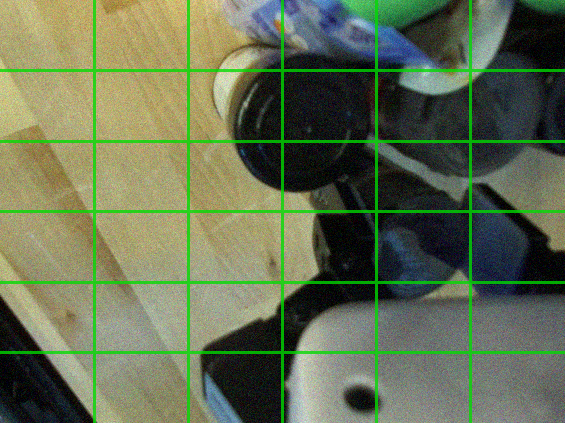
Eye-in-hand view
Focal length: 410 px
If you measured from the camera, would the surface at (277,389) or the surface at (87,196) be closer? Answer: The surface at (277,389).
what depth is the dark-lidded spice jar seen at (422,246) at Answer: Approx. 153 mm.
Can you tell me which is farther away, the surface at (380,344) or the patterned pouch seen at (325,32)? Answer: The patterned pouch seen at (325,32).
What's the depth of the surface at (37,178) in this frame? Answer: Approx. 216 mm.
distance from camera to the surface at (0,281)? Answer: Approx. 235 mm.
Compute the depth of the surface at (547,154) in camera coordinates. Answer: Approx. 293 mm.
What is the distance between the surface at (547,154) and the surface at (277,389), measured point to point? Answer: Approx. 280 mm.
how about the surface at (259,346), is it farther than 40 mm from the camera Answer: Yes.
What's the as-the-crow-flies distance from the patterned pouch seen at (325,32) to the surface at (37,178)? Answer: Approx. 178 mm.
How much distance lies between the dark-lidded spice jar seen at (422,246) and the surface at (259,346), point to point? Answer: Approx. 76 mm.
